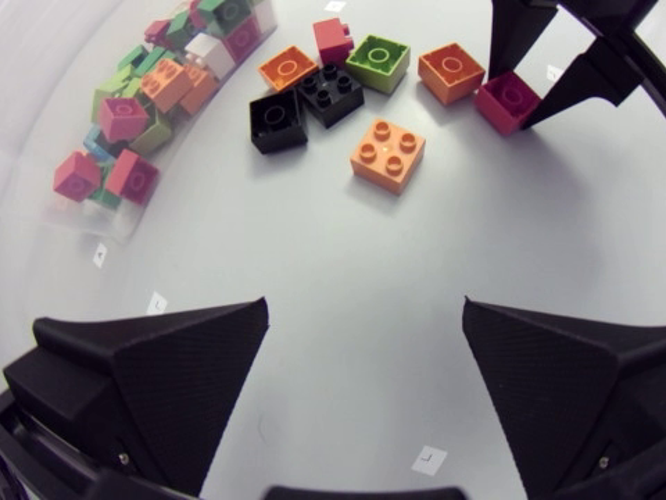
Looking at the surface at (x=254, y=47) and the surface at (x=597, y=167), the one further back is the surface at (x=254, y=47).
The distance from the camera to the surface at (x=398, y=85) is 18.9 cm.
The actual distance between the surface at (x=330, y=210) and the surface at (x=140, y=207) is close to 14.7 cm.
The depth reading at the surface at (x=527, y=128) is 16.1 cm.
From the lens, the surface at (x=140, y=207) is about 20.5 cm away.
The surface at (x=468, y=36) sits 18.8 cm from the camera.
